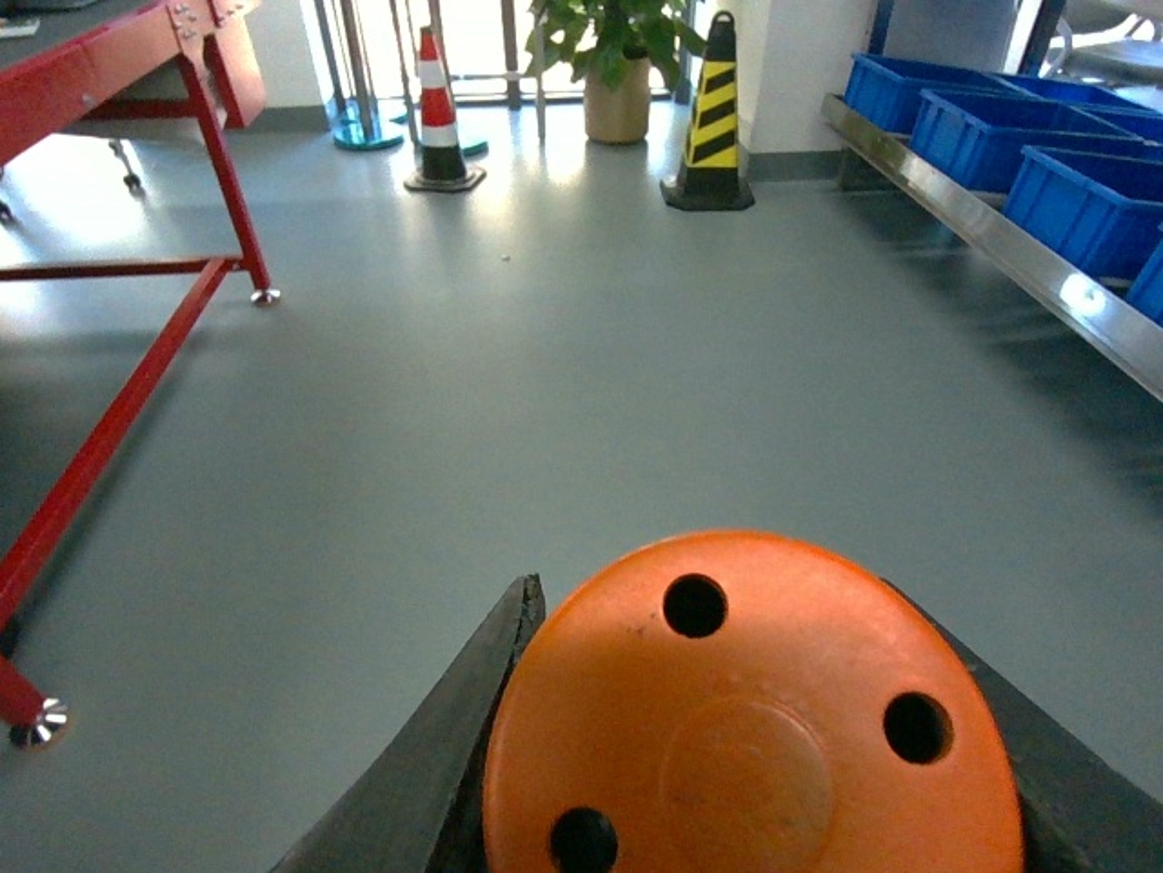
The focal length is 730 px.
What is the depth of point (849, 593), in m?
0.067
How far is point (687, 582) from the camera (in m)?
0.069
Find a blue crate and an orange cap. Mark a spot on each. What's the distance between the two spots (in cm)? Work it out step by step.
Blue crate: pixel (1087, 204), depth ≈ 157.5 cm
Orange cap: pixel (733, 704), depth ≈ 6.4 cm
Difference across the image ≈ 120.7 cm
Depth difference = 157.5 - 6.4 = 151.1 cm
Distance = √(difference across the image² + depth difference²) = √(120.7² + 151.1²) = 193.4 cm
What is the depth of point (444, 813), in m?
0.061
